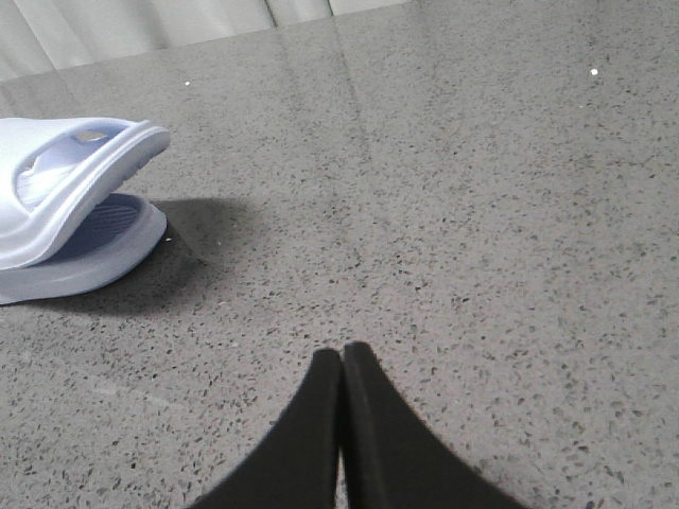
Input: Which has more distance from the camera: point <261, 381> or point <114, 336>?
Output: point <114, 336>
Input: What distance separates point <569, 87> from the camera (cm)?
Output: 33
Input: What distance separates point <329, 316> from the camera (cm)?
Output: 24
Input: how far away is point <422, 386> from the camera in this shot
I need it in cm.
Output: 20
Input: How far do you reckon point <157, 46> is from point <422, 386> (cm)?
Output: 67
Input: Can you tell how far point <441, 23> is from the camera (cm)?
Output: 47
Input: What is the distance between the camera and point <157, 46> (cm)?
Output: 71
